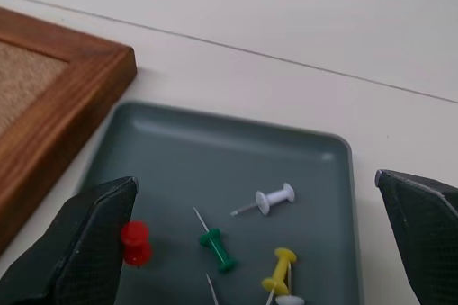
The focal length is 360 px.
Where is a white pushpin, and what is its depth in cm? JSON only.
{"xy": [263, 201], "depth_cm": 13.5}
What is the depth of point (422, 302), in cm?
8.0
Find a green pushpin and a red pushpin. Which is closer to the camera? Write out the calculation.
Green pushpin: pixel (209, 238), depth ≈ 12.2 cm
Red pushpin: pixel (135, 231), depth ≈ 8.6 cm
Comparison: 8.6 < 12.2
Closer: red pushpin
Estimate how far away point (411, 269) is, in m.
0.084
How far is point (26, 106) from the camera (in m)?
0.132
